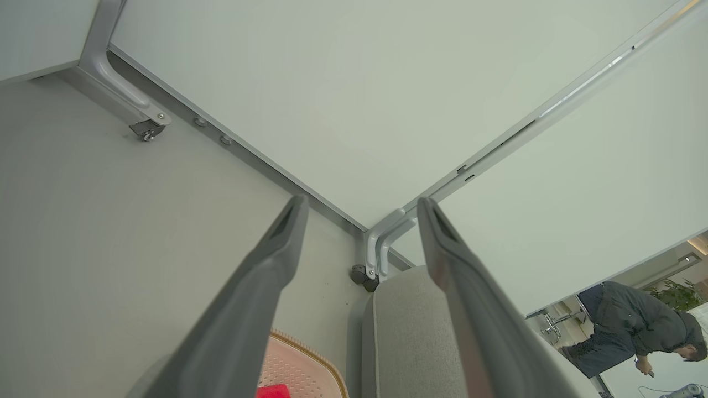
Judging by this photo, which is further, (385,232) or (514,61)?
(385,232)

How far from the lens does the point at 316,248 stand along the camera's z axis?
88.6cm

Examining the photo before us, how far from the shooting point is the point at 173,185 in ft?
2.138

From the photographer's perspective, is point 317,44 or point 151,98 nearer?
point 317,44

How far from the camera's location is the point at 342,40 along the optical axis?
0.666m

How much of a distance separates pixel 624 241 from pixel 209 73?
1.656m

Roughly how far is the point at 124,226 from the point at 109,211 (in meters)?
0.041

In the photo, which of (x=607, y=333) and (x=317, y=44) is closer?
(x=317, y=44)

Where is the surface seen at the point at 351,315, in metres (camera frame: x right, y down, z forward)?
(-0.008, 0.377, 0.811)

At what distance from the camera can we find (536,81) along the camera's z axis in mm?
730

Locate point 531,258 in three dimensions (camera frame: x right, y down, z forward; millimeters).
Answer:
(759, 298, 1150)

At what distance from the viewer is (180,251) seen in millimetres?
571

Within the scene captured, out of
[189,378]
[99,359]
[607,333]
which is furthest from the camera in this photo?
[607,333]

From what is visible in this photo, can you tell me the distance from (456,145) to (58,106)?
1.002 m

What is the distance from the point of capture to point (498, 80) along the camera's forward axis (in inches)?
28.77

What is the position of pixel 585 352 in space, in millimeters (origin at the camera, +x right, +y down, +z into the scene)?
(2078, 1469, 2325)

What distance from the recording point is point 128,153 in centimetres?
61.4

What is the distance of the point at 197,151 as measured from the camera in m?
0.772

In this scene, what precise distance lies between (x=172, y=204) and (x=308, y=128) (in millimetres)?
402

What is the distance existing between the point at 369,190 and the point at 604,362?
288.3 cm

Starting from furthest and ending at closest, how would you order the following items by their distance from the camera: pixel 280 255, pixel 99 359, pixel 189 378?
pixel 99 359, pixel 280 255, pixel 189 378

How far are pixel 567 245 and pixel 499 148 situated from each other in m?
0.619

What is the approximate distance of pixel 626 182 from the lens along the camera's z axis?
925 millimetres
